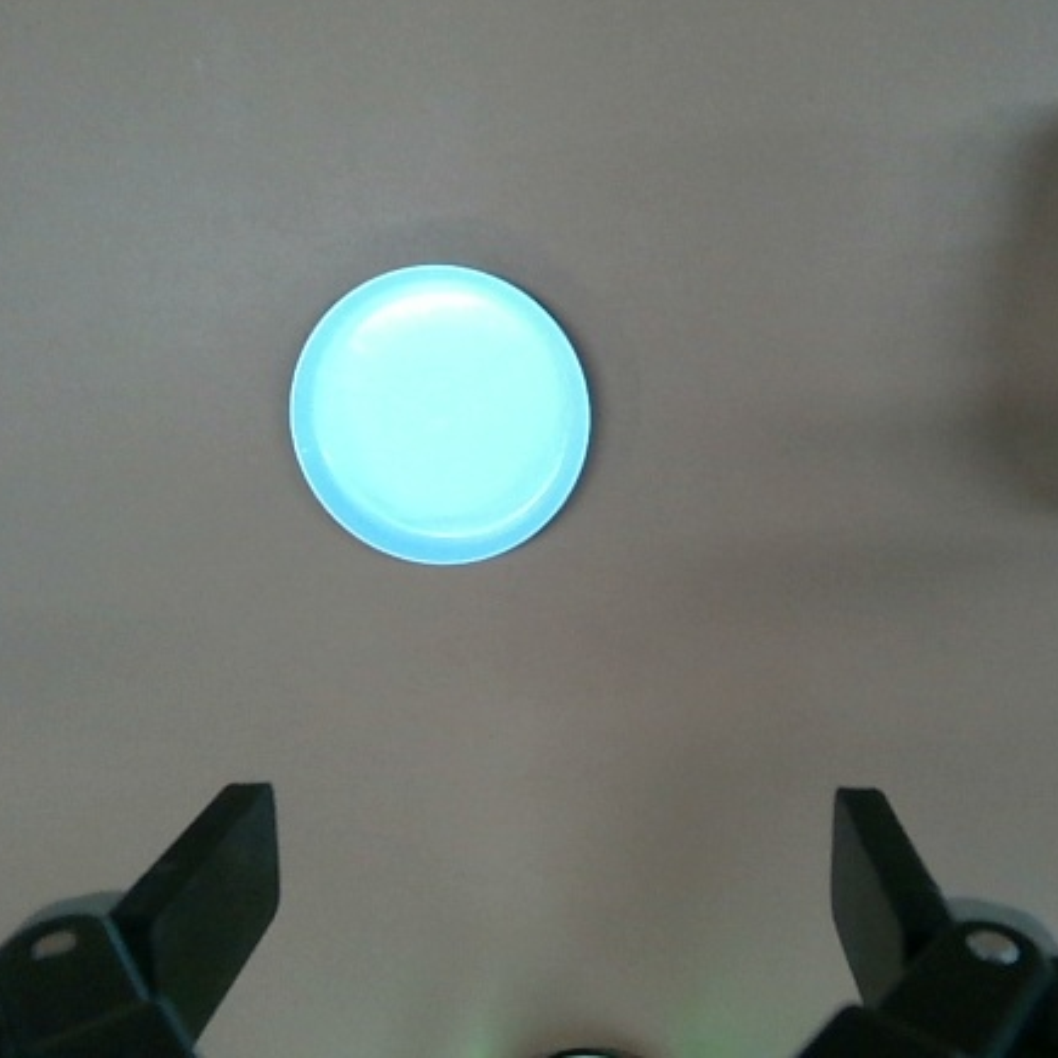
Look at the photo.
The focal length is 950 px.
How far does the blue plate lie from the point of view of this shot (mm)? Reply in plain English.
The blue plate has a depth from the camera of 594 millimetres.
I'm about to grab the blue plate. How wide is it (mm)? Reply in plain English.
In reality, the blue plate is 187 millimetres wide.
